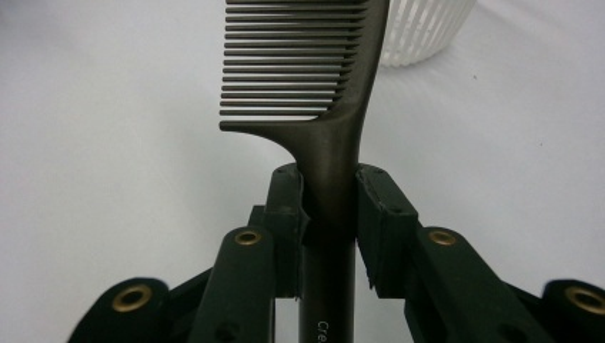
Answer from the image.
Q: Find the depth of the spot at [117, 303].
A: 5.5 cm
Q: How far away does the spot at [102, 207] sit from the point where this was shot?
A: 18.7 cm
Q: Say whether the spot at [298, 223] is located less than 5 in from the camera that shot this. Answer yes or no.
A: yes
